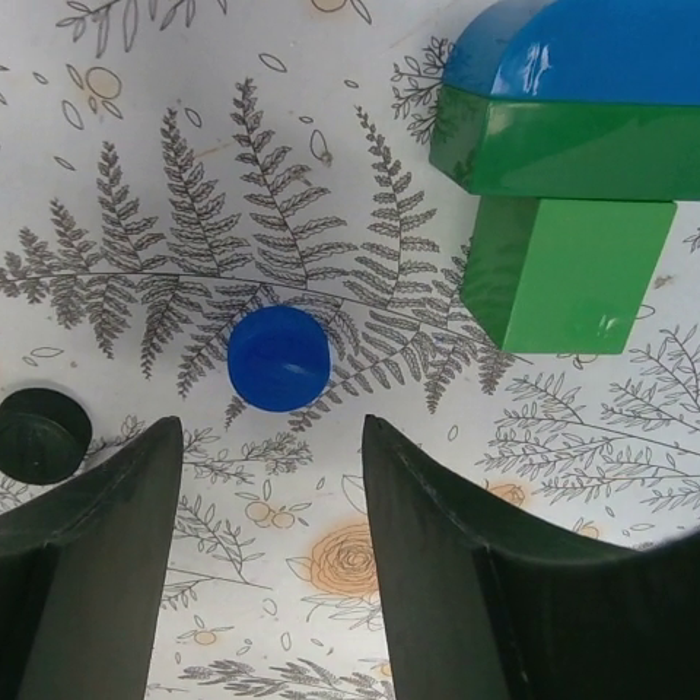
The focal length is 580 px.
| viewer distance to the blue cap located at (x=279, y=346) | 0.159 metres |
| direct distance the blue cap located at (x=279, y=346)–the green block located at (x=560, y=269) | 0.072 metres |
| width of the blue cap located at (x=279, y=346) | 0.029 metres |
